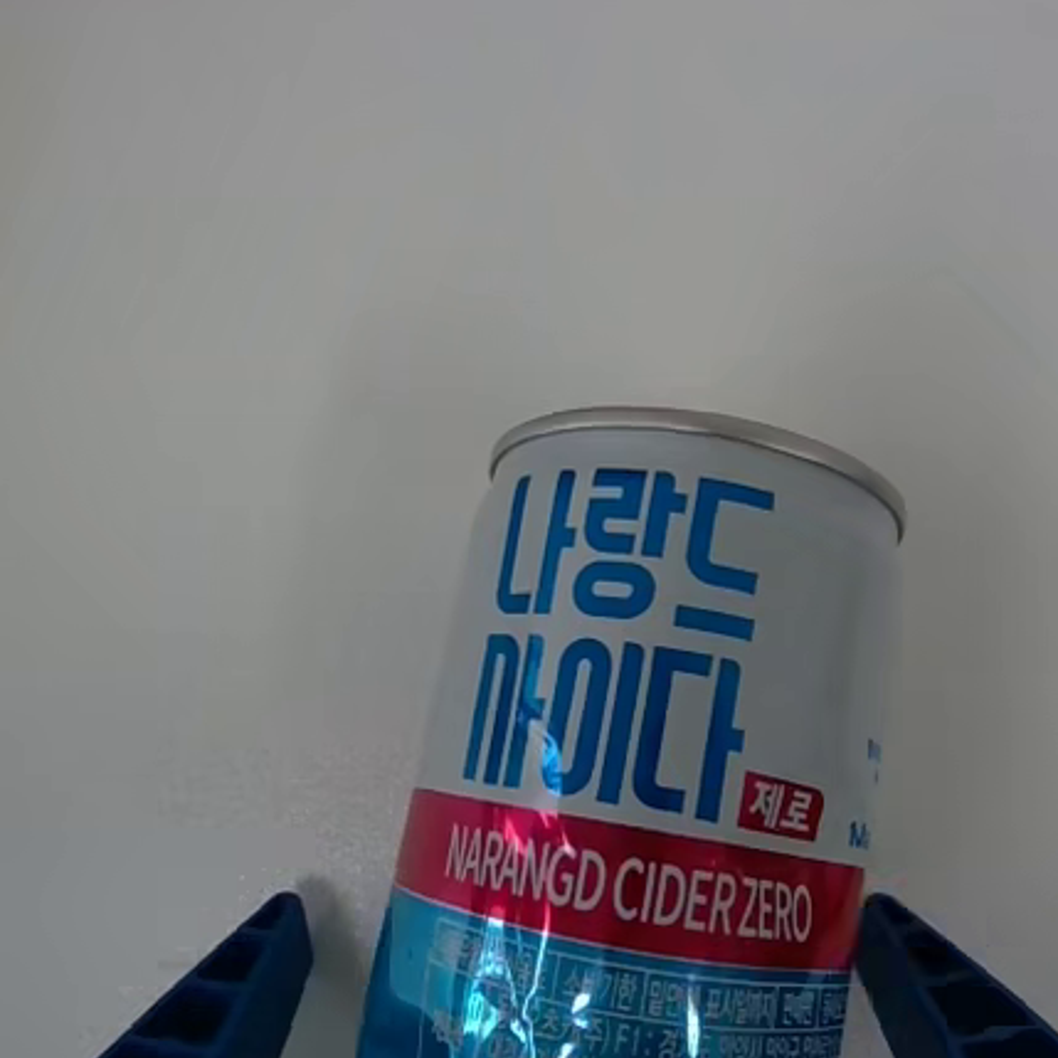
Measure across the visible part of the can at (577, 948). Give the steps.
Real size ~ 5.1 cm
Edge pixels: (386, 918), (846, 992)
Apparent size = sqrt((846 - 386)**2 + (992 - 918)**2) = 466 px
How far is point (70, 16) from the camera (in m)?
0.16
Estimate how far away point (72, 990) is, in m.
0.14
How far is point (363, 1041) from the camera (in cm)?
10.7
